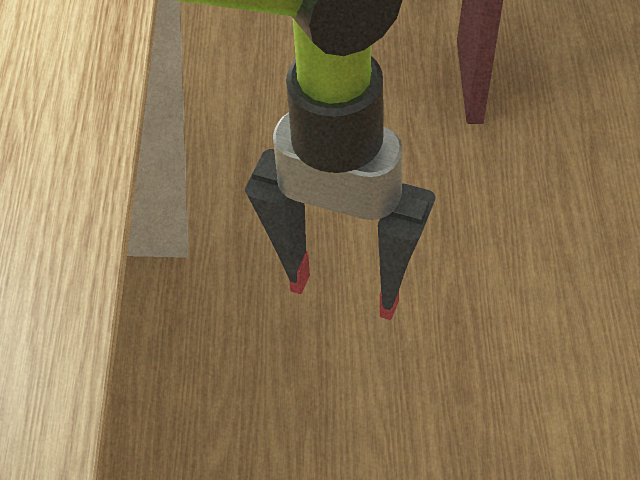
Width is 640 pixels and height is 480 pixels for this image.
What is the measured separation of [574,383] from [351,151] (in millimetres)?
1420

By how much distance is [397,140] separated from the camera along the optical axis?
822mm

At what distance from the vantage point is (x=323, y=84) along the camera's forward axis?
0.758 meters

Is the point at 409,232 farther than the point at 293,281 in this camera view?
No

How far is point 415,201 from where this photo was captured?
852 millimetres

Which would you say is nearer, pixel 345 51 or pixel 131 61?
pixel 345 51

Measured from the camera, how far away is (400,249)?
2.810 ft

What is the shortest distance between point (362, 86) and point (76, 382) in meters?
0.592

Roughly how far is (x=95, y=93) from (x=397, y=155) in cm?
79.3

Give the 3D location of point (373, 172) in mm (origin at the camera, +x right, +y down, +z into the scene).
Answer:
(30, -38, 810)

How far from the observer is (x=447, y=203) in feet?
7.888

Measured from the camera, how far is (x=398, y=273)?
884mm

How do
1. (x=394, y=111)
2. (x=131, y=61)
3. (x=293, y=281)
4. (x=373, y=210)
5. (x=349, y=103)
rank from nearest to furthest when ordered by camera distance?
1. (x=349, y=103)
2. (x=373, y=210)
3. (x=293, y=281)
4. (x=131, y=61)
5. (x=394, y=111)

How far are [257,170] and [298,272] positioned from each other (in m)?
0.094

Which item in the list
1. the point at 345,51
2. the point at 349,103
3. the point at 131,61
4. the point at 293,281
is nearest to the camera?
the point at 345,51

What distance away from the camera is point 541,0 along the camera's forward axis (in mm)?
2822

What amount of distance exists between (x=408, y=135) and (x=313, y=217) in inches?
10.58

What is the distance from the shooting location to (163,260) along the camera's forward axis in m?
2.285

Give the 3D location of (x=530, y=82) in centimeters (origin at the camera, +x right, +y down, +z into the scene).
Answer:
(38.4, -28.8, 264.0)

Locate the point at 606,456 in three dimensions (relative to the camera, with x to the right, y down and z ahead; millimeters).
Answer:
(406, 307, 2050)

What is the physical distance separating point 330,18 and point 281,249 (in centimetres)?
24.2

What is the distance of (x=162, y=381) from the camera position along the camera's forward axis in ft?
6.931
